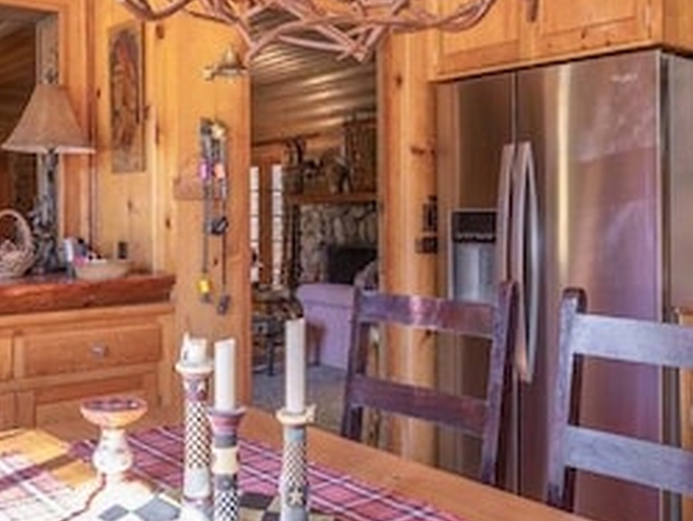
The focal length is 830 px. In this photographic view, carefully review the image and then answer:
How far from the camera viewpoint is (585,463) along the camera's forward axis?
147 centimetres

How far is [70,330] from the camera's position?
270 cm

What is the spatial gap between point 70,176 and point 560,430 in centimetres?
236

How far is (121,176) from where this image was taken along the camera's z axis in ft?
10.3

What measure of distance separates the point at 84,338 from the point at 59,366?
122 millimetres

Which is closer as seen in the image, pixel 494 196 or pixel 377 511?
pixel 377 511

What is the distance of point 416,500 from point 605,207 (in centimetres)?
180

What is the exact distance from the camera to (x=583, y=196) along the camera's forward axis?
2972 mm

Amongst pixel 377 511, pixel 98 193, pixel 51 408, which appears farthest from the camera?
pixel 98 193

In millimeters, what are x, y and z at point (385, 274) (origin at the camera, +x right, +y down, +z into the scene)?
(152, 53, 3619)

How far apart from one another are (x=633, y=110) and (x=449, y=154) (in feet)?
2.63

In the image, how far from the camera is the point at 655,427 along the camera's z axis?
9.41ft

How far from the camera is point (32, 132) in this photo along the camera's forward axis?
281 centimetres

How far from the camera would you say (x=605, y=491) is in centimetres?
299

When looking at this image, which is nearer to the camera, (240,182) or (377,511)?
(377,511)

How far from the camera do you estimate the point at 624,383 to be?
2.93 meters

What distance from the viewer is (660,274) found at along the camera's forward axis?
279cm

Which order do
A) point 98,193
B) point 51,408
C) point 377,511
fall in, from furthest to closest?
point 98,193
point 51,408
point 377,511

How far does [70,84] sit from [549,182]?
1.84 metres

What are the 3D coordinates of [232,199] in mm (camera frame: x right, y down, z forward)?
(-434, -232, 3052)

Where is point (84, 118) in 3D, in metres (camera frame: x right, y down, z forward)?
(-1.04, -0.56, 3.15)

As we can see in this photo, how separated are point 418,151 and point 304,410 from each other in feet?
8.70

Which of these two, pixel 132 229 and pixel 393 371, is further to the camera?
pixel 393 371
